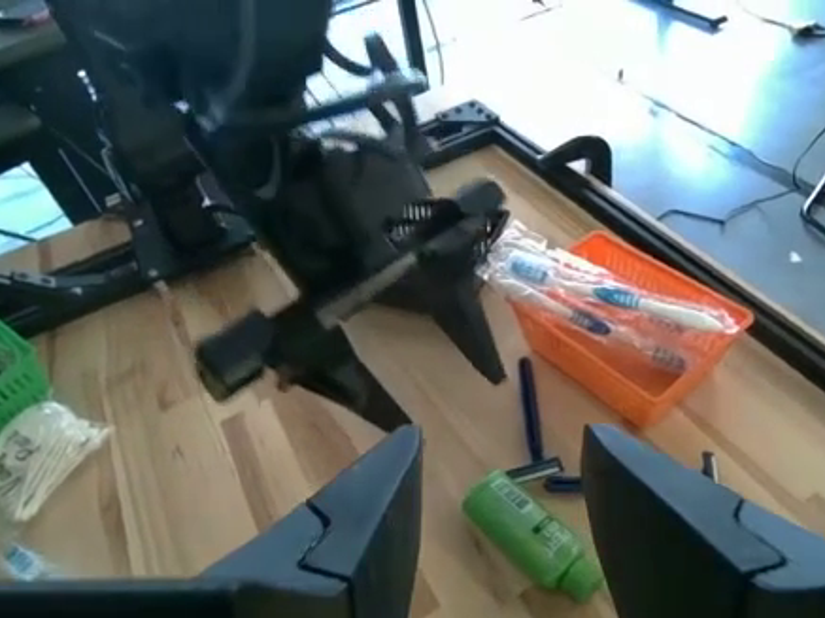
For the green bottle at (540, 545), the width is 3.8 cm.
End to end, the green bottle at (540, 545) spans about 9.9 cm.
The direct distance between the green bottle at (540, 545) and the orange bin at (627, 386) works out to 12.4 cm.
